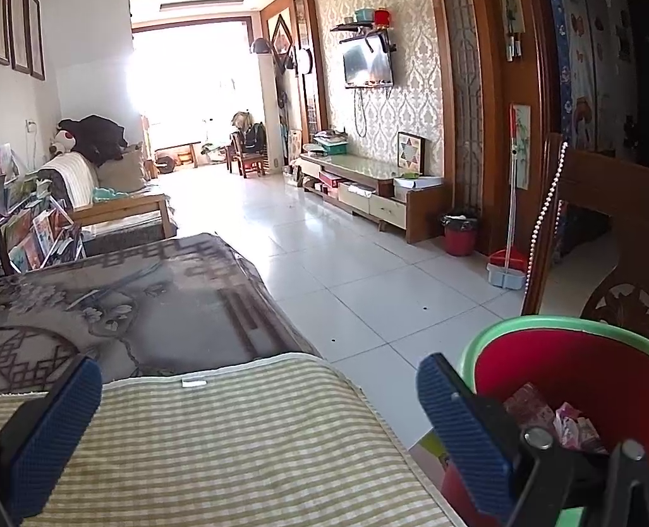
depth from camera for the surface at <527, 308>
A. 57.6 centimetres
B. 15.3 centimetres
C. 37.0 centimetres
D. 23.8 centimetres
A.
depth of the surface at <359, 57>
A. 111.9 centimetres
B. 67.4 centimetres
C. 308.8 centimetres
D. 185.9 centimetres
C.
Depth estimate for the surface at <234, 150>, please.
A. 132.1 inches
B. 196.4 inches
B.
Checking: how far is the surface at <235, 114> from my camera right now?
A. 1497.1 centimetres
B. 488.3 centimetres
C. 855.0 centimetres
B.
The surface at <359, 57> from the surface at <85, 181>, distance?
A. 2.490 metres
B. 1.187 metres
A.
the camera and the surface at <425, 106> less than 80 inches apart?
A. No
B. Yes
A.
